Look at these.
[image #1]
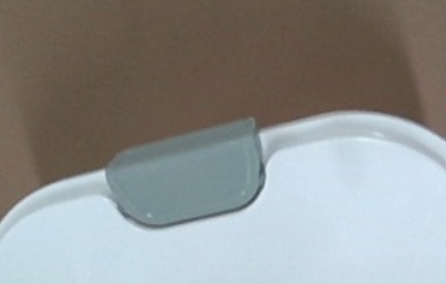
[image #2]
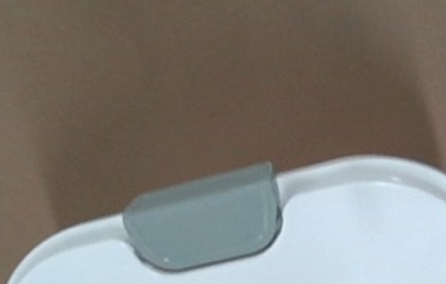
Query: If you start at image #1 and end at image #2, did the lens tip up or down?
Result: Up.
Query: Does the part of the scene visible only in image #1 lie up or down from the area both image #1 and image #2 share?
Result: Down.
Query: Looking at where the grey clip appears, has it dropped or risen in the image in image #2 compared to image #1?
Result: Dropped.
